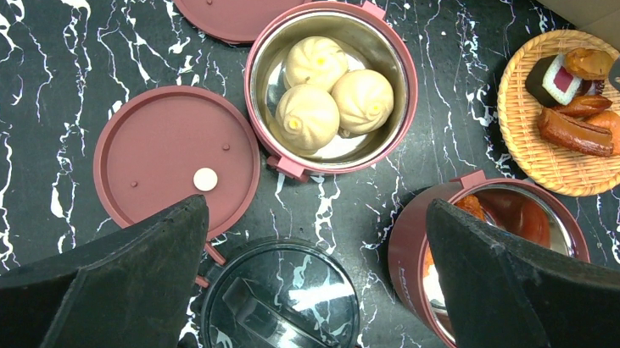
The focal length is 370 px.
Are my fingertips within 8 inches of the orange food seen at (606, 118)? Answer yes or no. No
Is the woven plate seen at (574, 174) positioned to the left or right of the gripper in this frame? Right
